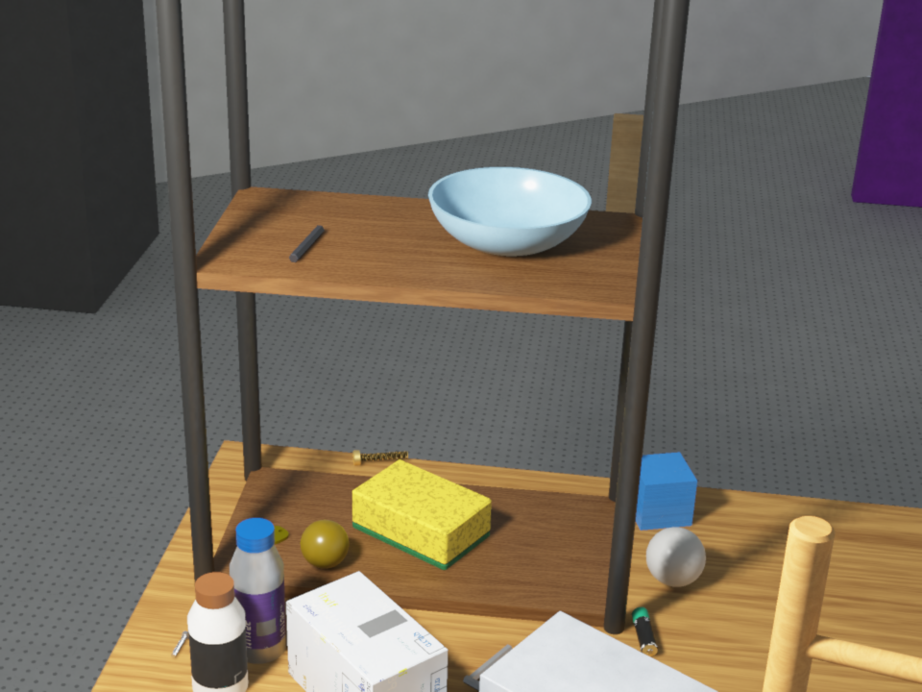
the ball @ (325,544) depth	4.2 feet.
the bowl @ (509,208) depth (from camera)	4.1 feet.
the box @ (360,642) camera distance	3.7 feet.
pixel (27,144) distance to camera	11.3 feet.
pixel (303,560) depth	4.3 feet.
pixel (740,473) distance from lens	10.1 feet.
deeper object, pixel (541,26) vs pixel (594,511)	Pixel (541,26).
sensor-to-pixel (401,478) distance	4.4 feet.
